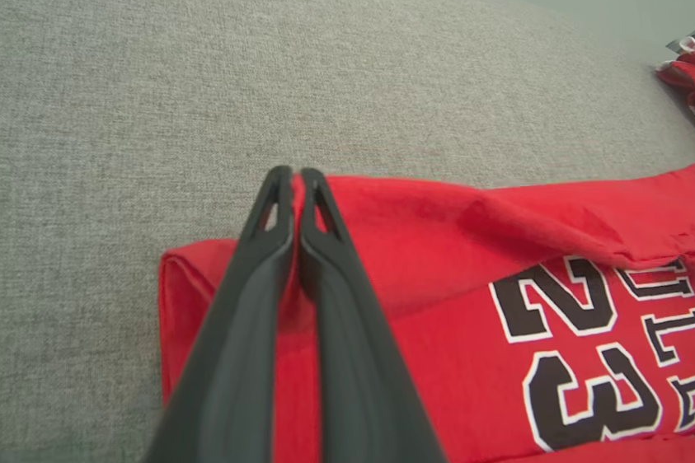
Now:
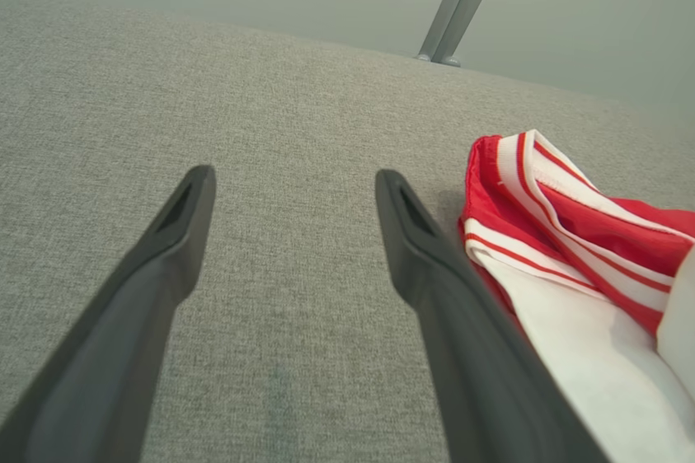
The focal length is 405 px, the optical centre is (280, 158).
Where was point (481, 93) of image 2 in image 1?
[436, 8]
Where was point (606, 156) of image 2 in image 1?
[558, 88]
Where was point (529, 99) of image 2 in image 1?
[484, 15]
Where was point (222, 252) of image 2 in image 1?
[140, 288]
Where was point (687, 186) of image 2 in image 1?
[624, 118]
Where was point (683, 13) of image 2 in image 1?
out of view
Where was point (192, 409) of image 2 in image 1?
out of view
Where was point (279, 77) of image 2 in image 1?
out of view
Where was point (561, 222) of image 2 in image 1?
moved
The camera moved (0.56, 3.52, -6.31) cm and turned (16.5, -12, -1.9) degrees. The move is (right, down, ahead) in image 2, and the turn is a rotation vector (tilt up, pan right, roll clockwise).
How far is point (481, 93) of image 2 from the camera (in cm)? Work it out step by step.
Match in image 1: (436, 8)
Lens distortion: small
With the camera's turn undone = (436, 8) rotated by (-16.5, 12, 1.9) degrees = (533, 129)
Shift in x = 533 - 481 = 52 px
Pixels from centre = 533 - 280 = 253 px
Depth = (focal length * move right - pixels from centre * move ahead) / shift = (405 * 0.56 - 253 * (-6.31)) / 52 = (226.8 - (-1596.43)) / 52 = 1823.23 / 52 = 35.1 cm
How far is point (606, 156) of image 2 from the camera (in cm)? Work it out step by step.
Match in image 1: (558, 88)
Lens distortion: too large to triangulate
Depth by eye ~ 30.5 cm
